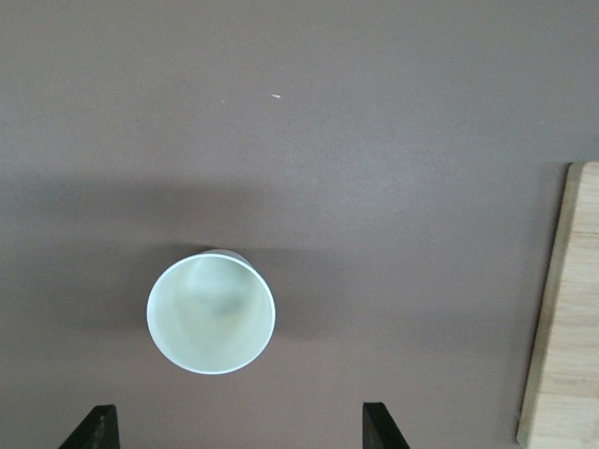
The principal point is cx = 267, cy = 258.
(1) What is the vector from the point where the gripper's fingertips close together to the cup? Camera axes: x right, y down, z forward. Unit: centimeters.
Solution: (-3.3, -1.7, 16.3)
